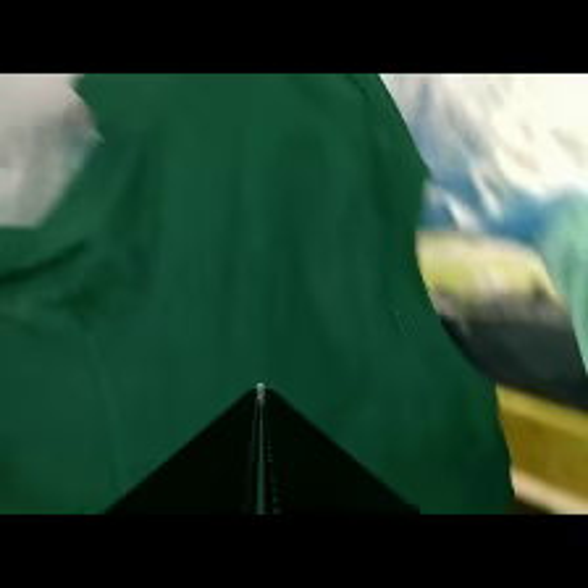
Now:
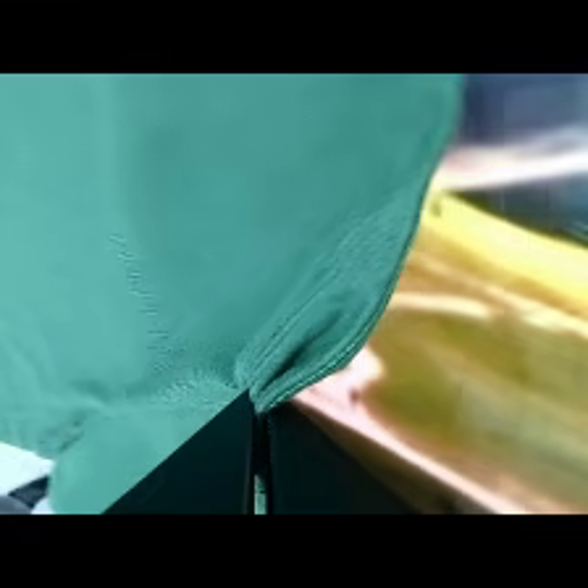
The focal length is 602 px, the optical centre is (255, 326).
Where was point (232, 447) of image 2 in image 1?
on the gripper
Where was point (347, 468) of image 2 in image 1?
on the gripper
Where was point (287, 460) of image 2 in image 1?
on the gripper
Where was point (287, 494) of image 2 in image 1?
on the gripper
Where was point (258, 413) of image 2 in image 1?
on the gripper
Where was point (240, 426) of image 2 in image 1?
on the gripper
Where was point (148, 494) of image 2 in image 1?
on the gripper
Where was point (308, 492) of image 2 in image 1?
on the gripper
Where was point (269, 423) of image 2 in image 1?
on the gripper
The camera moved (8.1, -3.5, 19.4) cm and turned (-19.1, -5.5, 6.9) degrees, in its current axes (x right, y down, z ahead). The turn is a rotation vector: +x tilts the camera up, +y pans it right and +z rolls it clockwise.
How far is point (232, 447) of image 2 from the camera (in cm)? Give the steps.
Same point in image 1: it moves with the camera, so can't triangulate
Depth by eye ≈ 12.5 cm
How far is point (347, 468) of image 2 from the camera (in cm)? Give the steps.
Same point in image 1: it moves with the camera, so can't triangulate
Depth by eye ≈ 11.6 cm
